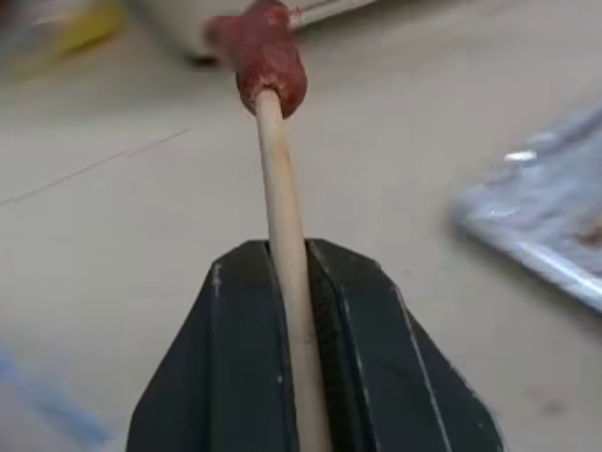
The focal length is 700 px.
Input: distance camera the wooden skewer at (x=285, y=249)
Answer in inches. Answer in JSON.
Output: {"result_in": 4}
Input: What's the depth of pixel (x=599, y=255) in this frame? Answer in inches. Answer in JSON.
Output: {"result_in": 12}
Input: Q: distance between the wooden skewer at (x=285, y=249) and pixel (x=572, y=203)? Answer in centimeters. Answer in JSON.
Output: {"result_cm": 26}
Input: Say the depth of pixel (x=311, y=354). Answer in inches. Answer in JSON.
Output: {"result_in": 3}
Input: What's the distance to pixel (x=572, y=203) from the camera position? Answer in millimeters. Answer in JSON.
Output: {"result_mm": 321}
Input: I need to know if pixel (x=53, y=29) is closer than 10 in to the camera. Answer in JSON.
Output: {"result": false}
